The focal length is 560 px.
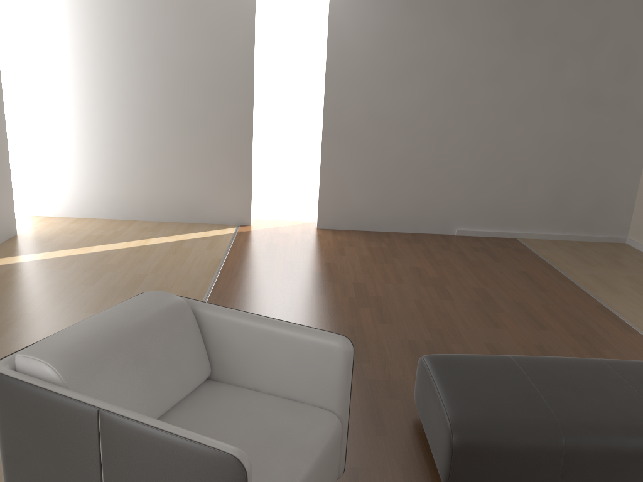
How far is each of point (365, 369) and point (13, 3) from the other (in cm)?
483

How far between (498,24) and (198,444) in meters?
5.23

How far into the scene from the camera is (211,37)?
5392 mm

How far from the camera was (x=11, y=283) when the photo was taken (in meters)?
4.02

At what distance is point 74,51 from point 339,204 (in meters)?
3.00

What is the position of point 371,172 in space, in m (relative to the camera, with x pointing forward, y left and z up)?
(5.80, -0.52, 0.71)

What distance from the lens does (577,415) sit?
85.0 inches

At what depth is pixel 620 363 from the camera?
260 centimetres

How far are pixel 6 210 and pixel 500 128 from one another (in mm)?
4781

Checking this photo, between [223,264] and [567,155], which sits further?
[567,155]

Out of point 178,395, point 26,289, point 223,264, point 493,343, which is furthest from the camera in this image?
point 223,264

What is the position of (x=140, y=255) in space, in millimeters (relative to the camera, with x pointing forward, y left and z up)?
(4777, 1549, -127)

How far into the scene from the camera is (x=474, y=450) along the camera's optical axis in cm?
205

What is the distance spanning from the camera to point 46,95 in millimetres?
5498

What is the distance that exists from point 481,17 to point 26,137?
4674 mm

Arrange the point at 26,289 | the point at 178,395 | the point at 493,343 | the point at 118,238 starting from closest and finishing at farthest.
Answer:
the point at 178,395 < the point at 493,343 < the point at 26,289 < the point at 118,238

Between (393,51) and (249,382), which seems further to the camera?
(393,51)

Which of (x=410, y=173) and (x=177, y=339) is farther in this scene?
(x=410, y=173)

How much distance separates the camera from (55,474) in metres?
1.63

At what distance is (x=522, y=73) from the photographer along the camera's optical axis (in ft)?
18.3

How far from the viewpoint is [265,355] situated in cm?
210

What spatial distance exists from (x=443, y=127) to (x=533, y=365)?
11.9ft

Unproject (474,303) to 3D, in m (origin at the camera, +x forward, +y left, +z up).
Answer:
(4.14, -1.14, -0.46)
